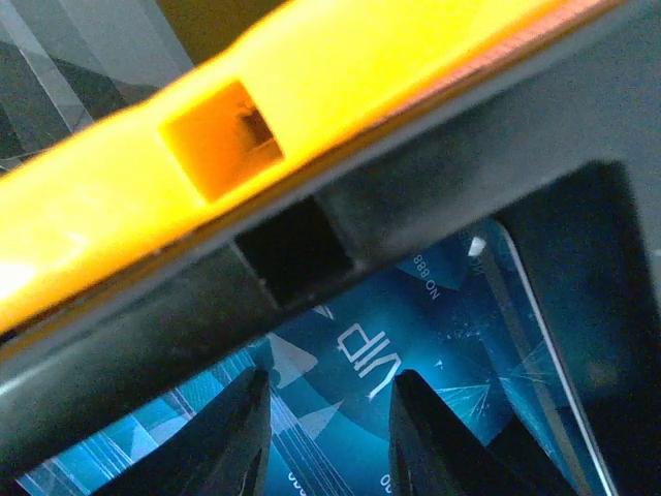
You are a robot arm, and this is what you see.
1. What's the difference between how far pixel (133, 68) is and how far pixel (289, 282) is from the camera? I need it in mm. Return JSON.
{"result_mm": 59}
2. What's the depth to pixel (432, 351)? I need it in mm. Return JSON.
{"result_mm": 119}
3. Please determine how far apart pixel (474, 113) and pixel (432, 351) are. I need it in mm. Return JSON.
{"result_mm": 100}
4. how far away is pixel (374, 399) from the camera in this shot
I need it in mm. Return JSON.
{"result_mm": 117}
5. pixel (474, 113) vs pixel (477, 451), which is further away
Return JSON.
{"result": "pixel (477, 451)"}
6. How far away from the viewer does pixel (252, 440) sit? I need it in mm. Return JSON.
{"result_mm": 79}
7. Using depth, how far is pixel (133, 68) from pixel (289, 282)? I need it in mm. Return JSON.
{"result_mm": 84}
